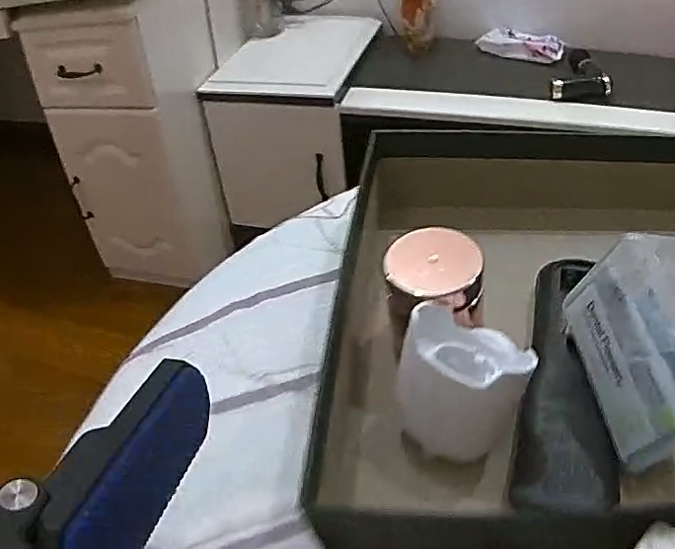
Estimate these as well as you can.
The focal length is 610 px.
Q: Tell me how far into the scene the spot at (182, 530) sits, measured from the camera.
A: 24.0 cm
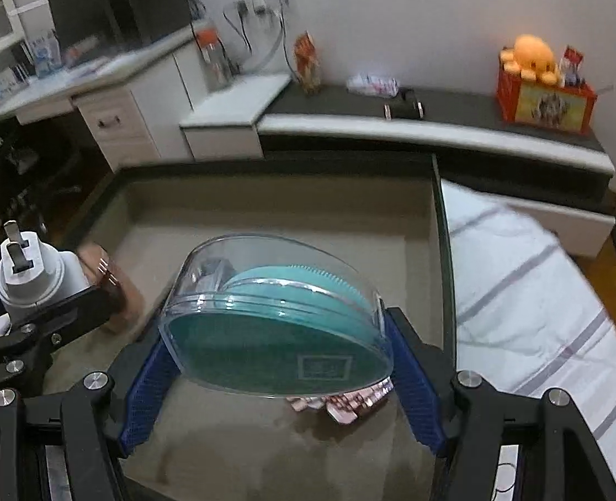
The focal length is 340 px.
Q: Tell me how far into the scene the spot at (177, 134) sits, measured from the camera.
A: 110.6 cm
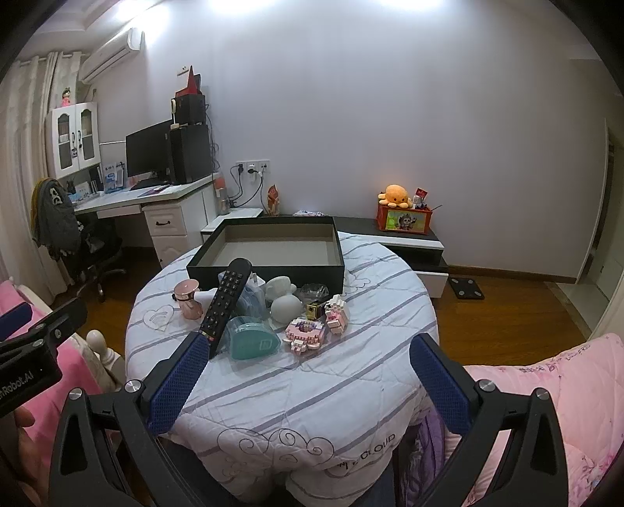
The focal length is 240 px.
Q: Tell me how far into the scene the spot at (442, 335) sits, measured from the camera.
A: 118.7 cm
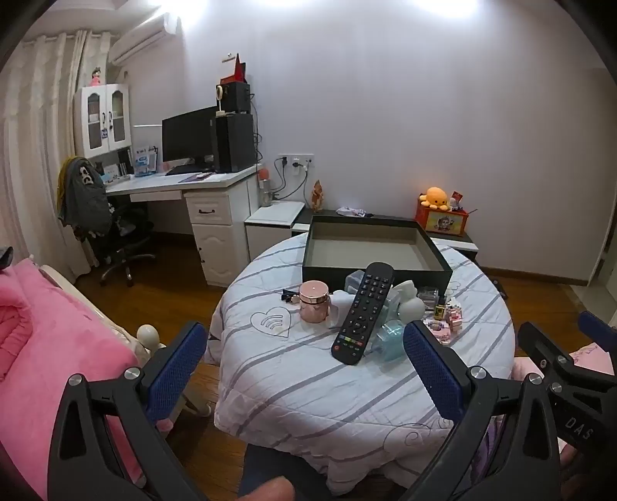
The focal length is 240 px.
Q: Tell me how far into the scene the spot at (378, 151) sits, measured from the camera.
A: 140.9 cm
